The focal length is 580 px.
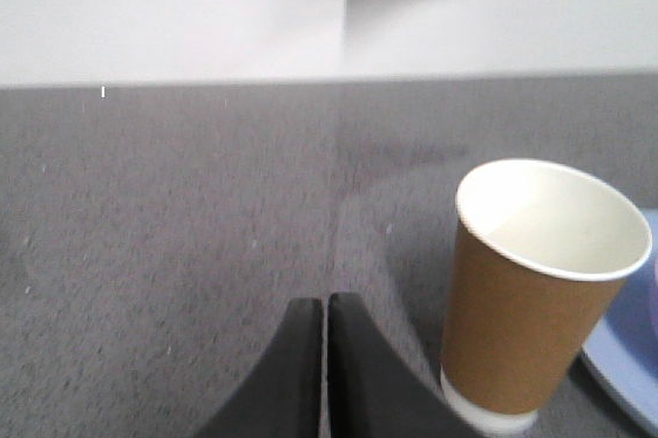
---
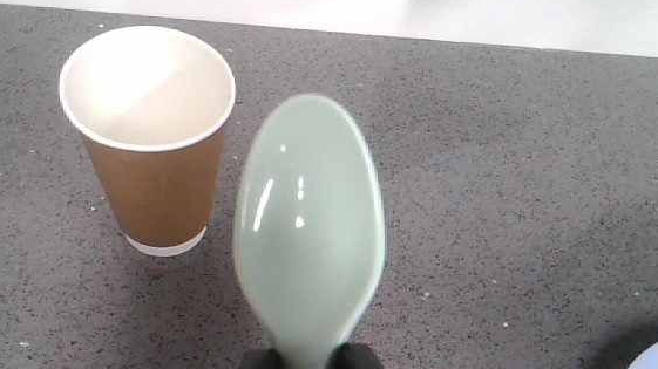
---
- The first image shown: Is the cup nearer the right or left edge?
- right
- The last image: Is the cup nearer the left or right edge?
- left
